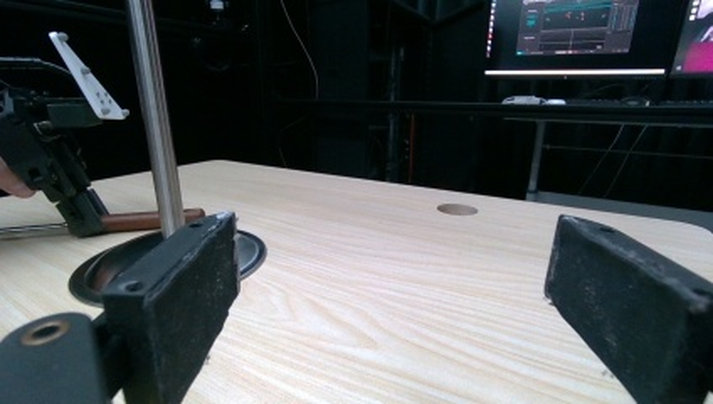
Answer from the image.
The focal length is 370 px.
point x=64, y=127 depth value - 0.333 m
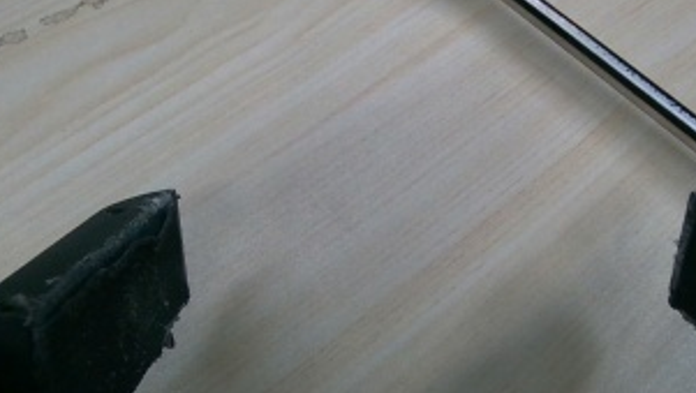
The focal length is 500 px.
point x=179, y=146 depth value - 0.131 m
